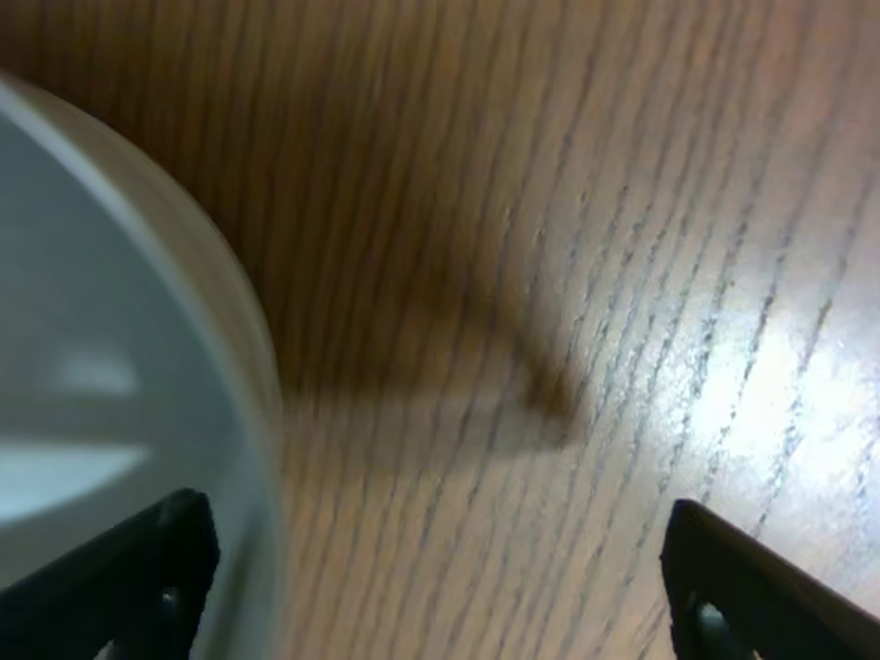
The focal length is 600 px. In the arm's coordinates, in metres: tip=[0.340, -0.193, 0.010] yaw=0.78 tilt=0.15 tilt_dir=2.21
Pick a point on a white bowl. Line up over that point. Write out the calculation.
White bowl: at (63, 374)
Going straight down, the gripper lands at: (428, 476)
Gap right in the picture ≈ -0.064 m
Gap up in the picture ≈ 0.022 m
Picture right, in the arm's axes = (cos(yaw), sin(yaw)) = (cos(0.78), sin(0.78)) = (0.711, 0.703)
Picture up, in the arm's axes = (-sin(yaw), cos(yaw)) = (-0.703, 0.711)
Move = gap right · picture right + gap up · picture up = -0.064 · (0.711, 0.703) + 0.022 · (-0.703, 0.711) = (-0.061, -0.029) m
Goal = tip + move = (0.340, -0.193) + (-0.061, -0.029) = (0.279, -0.222) m
Length of the move = √((-0.061)² + (-0.029)²) = 0.068 m
Lined up to begin with (within 0.02 m)? 0.068 ≥ 0.02, so no
